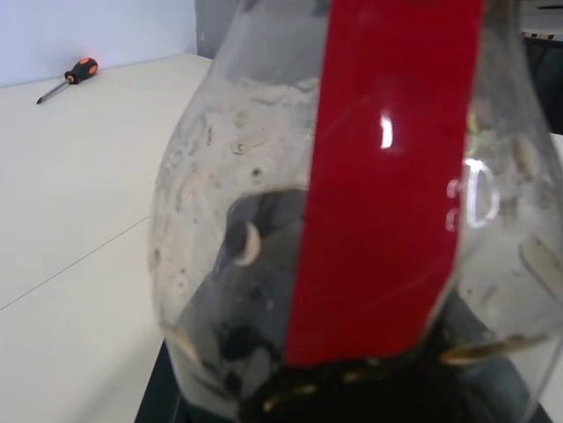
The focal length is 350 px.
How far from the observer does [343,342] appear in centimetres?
9.1

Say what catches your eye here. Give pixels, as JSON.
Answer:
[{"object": "dark drink", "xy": [237, 353]}, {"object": "bottle", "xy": [351, 220]}]

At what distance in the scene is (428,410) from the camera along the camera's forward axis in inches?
2.22

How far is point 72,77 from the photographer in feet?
1.791

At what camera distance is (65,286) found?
233mm

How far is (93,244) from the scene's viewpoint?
0.269 metres

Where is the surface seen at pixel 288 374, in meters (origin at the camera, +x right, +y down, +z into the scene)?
(0.001, 0.031, 0.068)

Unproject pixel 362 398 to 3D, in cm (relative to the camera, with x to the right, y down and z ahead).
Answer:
(1.3, 3.0, 5.6)

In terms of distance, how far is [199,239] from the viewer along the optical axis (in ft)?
0.577

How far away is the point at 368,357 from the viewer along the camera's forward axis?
0.074 meters

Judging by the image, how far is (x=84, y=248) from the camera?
0.264 meters
